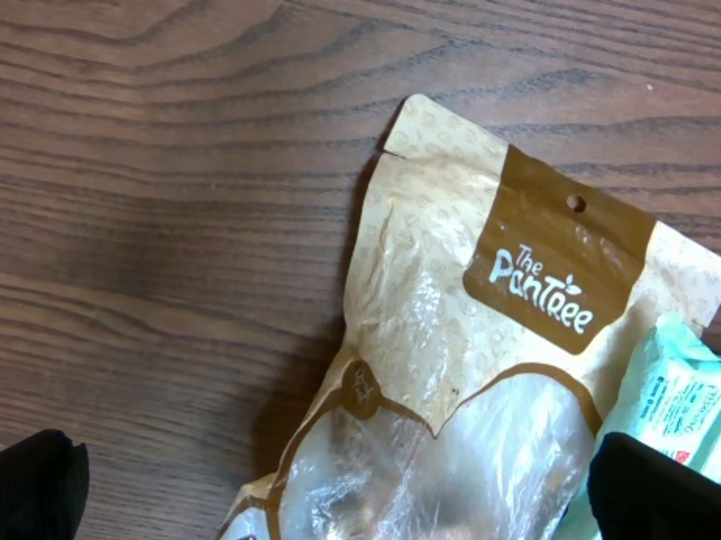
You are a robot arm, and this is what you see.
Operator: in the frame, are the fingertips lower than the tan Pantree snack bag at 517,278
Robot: Yes.
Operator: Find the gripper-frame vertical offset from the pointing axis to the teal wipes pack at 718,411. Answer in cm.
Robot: You'd move 5.0 centimeters down.
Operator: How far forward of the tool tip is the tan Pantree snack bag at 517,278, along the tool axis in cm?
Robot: 9.4 centimeters along the approach axis.
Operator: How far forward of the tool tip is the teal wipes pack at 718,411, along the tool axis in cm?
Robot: 7.2 centimeters along the approach axis.
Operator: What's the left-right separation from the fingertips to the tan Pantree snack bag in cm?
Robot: 7.1 centimeters right.
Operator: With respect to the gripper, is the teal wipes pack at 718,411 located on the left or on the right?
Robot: The answer is right.
